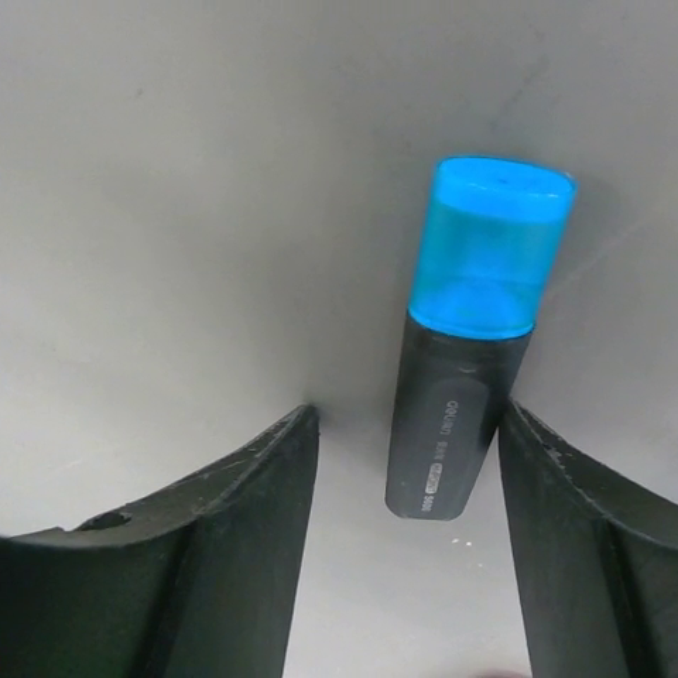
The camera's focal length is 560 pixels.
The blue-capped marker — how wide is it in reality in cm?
My estimate is 2.7 centimetres.

